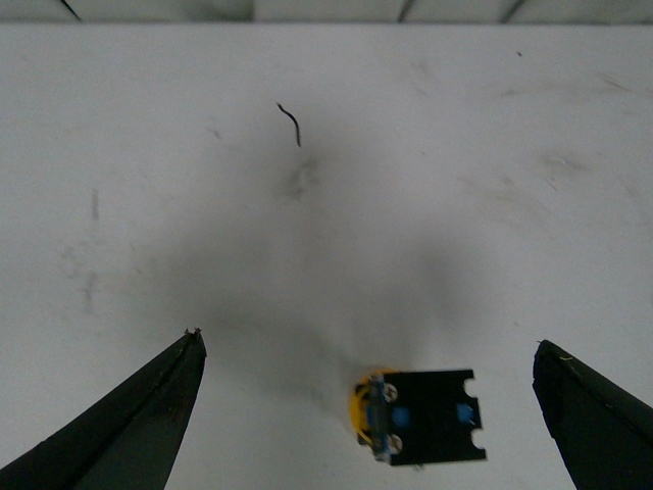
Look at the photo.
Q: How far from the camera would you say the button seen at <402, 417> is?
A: Approx. 13.4 cm
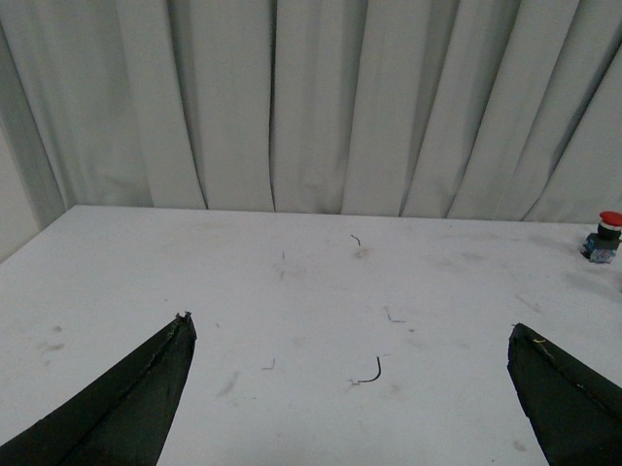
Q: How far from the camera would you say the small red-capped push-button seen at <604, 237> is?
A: Approx. 59.0 cm
